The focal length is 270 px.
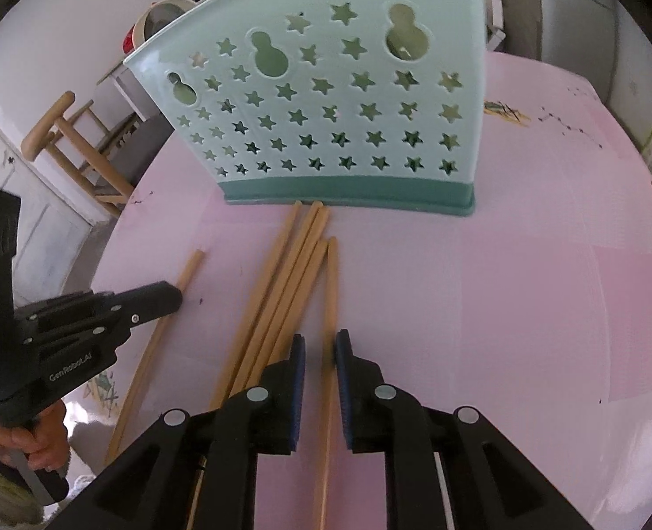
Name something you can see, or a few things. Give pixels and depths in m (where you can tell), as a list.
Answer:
- single chopstick (191, 271): 0.180 m
- stool (94, 157)
- tablecloth (520, 293): 0.114 m
- mint-green holder (343, 117): 0.116 m

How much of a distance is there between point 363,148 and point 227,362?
0.135 m

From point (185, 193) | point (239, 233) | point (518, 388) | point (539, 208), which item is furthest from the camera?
point (185, 193)

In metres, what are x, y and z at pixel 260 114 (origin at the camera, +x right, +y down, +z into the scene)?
(-0.034, -0.079, 0.125)

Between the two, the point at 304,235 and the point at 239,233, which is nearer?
the point at 304,235

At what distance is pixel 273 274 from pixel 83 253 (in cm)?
193.8

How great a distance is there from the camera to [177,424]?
60mm

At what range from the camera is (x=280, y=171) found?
0.532ft

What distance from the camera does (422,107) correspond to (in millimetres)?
99

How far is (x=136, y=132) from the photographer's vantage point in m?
0.697

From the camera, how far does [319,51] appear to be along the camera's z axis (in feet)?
0.284

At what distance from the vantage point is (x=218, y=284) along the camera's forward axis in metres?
0.168

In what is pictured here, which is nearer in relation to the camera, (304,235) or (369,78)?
(369,78)

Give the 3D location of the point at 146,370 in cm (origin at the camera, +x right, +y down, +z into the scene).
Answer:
(-12.6, 7.3, 14.9)

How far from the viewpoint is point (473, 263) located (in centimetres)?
12.9

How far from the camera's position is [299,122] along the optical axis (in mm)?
126

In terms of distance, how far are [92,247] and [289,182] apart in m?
1.807

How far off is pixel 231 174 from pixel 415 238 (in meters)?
0.130
